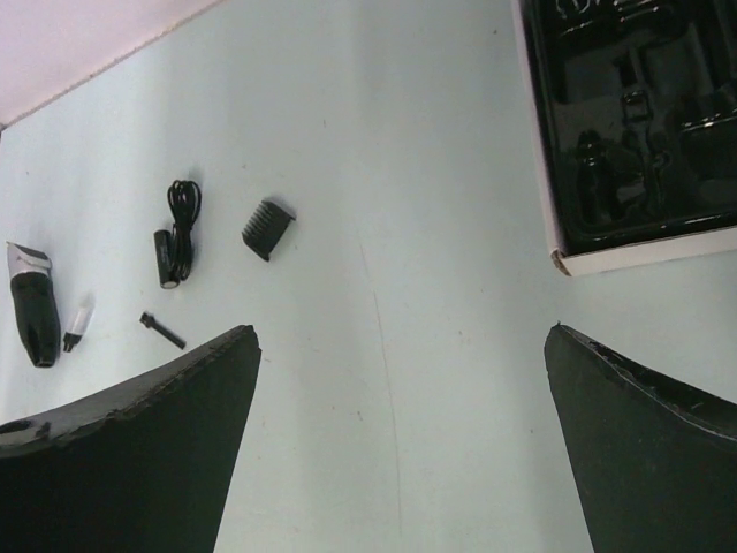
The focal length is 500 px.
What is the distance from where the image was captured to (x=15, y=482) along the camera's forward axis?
0.059 meters

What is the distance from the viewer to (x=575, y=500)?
1.003ft

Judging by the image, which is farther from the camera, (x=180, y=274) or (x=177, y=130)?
(x=177, y=130)

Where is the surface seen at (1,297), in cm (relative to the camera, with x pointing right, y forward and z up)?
(-50.9, 72.2, -3.0)

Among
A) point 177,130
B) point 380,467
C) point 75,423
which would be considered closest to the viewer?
point 75,423

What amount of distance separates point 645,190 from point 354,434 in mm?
275

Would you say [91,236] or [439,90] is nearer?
[439,90]

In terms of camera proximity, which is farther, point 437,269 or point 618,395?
point 437,269

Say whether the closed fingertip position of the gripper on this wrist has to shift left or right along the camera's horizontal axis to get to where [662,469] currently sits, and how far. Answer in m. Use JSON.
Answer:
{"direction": "right", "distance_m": 0.039}

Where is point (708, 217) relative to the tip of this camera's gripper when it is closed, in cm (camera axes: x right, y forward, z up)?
(17.6, 10.7, 5.0)

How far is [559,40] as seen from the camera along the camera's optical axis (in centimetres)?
33.1

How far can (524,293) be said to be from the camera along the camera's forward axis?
353mm

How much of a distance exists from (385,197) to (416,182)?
3.1 centimetres

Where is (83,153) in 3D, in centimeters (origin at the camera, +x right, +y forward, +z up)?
(-39.0, 70.6, 16.9)

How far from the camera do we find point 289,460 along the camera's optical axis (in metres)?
0.422

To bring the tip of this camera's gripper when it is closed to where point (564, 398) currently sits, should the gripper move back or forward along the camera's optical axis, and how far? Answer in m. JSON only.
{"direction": "back", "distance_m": 0.020}

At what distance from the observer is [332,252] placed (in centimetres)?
45.0

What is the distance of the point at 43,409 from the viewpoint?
2.008 feet

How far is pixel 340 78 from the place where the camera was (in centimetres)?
49.5

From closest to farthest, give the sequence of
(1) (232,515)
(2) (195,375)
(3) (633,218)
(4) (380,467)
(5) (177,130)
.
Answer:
(2) (195,375) → (3) (633,218) → (4) (380,467) → (1) (232,515) → (5) (177,130)

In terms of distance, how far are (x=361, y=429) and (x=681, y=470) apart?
0.338 m

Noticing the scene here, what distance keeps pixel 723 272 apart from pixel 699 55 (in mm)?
134

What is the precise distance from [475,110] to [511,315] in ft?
0.581

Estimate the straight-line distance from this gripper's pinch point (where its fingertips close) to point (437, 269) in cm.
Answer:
25.0

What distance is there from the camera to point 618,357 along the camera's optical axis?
0.109 m

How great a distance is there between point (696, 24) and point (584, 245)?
15.7cm

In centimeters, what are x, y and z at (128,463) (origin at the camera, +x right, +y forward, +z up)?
(-3.9, 8.2, -3.0)
